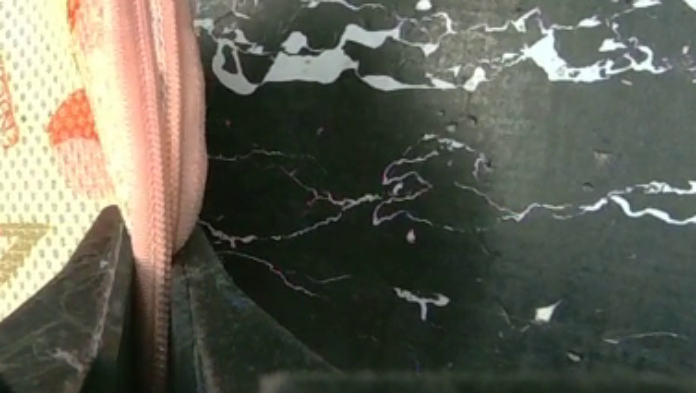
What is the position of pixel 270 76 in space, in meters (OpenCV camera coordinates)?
(-0.027, -0.041, 0.271)

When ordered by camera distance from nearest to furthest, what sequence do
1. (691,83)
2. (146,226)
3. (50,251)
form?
1. (146,226)
2. (50,251)
3. (691,83)

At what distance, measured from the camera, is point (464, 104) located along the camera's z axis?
0.25m

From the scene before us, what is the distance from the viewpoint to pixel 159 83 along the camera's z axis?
12.2 centimetres

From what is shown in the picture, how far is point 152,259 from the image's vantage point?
11.8 centimetres

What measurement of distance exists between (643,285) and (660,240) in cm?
1.3

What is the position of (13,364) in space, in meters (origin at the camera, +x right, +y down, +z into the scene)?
(-0.033, 0.017, 0.076)

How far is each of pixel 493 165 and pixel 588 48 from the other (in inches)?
1.64

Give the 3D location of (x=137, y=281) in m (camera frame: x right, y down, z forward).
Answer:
(-0.032, 0.013, 0.118)

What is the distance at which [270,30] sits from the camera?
271mm

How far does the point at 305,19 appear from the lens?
0.877 ft

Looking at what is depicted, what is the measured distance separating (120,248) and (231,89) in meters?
0.16

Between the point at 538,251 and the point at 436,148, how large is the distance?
4.1 centimetres

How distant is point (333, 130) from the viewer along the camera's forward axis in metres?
0.27

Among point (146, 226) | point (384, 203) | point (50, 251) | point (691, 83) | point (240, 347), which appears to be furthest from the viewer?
point (384, 203)

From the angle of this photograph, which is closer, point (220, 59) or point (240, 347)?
point (240, 347)

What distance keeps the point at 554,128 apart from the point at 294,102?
8.0 cm

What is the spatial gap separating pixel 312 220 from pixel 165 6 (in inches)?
5.77

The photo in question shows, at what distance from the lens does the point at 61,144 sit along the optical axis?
0.16 meters

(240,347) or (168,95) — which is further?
(168,95)

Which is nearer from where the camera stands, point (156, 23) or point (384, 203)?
point (156, 23)

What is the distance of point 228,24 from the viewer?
276 millimetres

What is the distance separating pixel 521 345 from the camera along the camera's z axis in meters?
0.25
